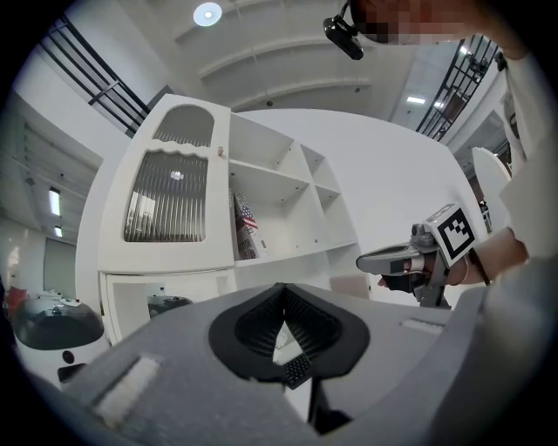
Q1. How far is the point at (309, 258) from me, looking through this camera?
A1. About 82.6 centimeters from the camera.

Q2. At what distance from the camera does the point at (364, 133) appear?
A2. Around 113.3 centimeters.

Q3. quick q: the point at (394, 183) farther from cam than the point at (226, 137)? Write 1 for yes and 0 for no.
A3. 1

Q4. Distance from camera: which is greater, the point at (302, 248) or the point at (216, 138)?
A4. The point at (302, 248), I'd say.

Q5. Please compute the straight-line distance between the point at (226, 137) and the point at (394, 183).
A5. The distance is about 121.8 centimeters.

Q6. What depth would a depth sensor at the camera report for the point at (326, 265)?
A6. About 84.3 centimeters from the camera.

